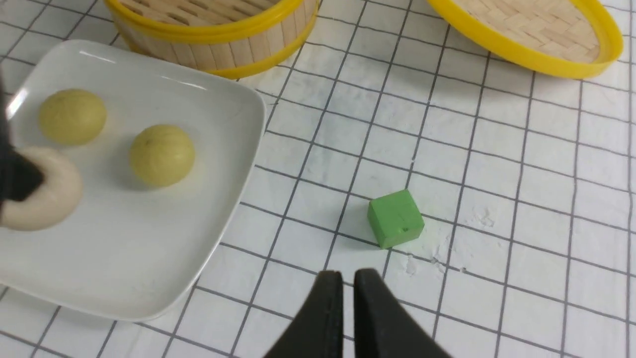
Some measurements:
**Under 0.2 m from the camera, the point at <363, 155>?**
no

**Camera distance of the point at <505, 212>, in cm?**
40.0 cm

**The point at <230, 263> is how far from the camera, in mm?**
379 mm

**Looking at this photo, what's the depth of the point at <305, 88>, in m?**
0.462 m

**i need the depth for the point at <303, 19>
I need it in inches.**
18.2 in

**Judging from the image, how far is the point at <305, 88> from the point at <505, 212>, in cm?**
22.7 cm

